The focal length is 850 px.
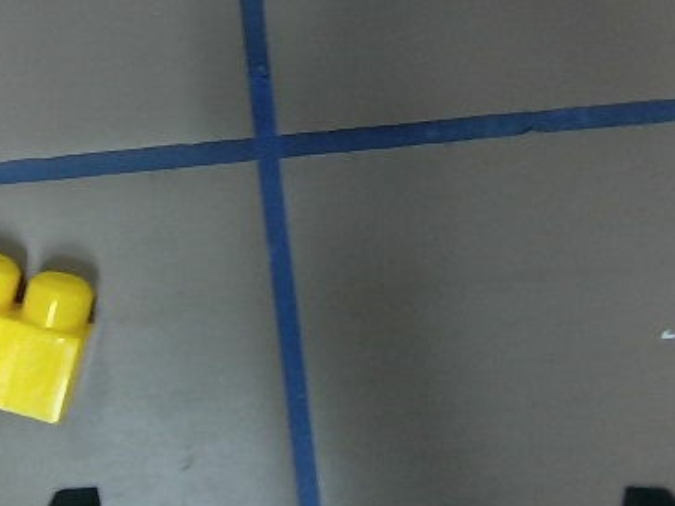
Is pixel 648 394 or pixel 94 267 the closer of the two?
pixel 94 267

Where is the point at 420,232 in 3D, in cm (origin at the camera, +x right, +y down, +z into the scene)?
(3.7, -0.9, 38.6)

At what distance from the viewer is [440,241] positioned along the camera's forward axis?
387mm

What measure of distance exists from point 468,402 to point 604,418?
0.065 metres

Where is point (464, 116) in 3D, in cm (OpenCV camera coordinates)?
(5.6, -6.1, 37.9)

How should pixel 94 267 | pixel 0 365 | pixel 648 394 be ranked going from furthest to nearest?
1. pixel 648 394
2. pixel 94 267
3. pixel 0 365

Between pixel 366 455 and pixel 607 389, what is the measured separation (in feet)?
0.379

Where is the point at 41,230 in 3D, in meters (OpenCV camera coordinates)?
(-0.130, -0.010, 0.369)

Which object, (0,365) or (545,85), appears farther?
(545,85)

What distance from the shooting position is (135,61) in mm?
362

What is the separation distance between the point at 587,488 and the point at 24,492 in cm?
25.9

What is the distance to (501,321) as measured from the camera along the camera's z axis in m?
0.396

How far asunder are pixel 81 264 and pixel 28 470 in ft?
0.318

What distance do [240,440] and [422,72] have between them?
18.5 centimetres

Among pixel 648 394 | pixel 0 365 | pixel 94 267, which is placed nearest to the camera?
pixel 0 365

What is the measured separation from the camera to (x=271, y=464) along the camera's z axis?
15.57 inches

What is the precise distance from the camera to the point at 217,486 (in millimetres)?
395

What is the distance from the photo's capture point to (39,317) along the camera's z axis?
34.8cm

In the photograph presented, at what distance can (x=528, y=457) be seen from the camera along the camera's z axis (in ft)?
1.335

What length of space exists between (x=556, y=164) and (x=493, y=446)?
133 millimetres

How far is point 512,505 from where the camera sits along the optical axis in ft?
1.344

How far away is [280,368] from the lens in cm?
38.9
